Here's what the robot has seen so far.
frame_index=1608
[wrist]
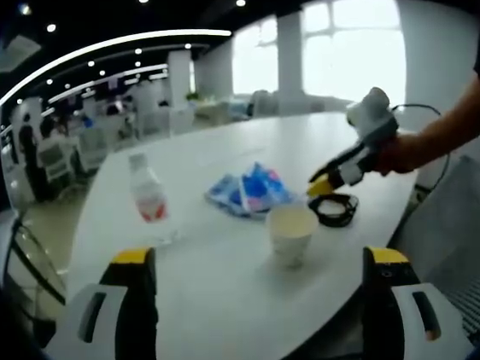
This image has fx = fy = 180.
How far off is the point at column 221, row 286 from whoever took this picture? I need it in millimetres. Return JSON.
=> {"estimate_mm": 230}
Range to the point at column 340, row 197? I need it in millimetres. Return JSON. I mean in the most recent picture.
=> {"estimate_mm": 374}
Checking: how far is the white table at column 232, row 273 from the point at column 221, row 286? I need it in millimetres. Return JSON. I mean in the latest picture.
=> {"estimate_mm": 29}
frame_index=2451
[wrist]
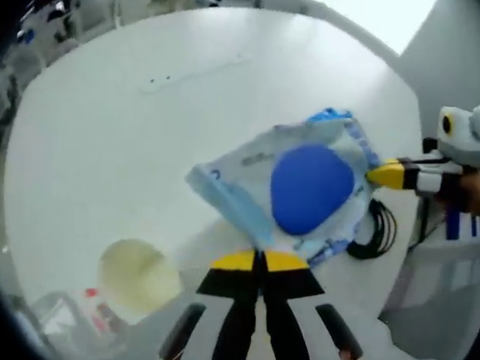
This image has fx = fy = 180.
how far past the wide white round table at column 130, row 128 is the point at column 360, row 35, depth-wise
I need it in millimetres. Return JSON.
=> {"estimate_mm": 1001}
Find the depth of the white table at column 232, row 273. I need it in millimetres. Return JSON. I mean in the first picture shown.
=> {"estimate_mm": 251}
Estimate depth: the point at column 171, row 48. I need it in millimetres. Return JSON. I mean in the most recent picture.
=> {"estimate_mm": 356}
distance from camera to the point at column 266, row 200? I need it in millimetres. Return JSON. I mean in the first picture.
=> {"estimate_mm": 359}
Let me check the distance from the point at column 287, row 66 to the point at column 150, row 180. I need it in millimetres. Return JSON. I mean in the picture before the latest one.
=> {"estimate_mm": 3389}
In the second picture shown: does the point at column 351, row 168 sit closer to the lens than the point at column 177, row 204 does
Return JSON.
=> {"estimate": true}
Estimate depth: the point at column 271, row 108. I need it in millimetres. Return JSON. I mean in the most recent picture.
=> {"estimate_mm": 312}
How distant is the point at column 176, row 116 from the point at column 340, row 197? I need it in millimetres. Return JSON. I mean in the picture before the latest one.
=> {"estimate_mm": 3136}
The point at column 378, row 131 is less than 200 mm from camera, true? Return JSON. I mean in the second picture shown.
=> {"estimate": false}
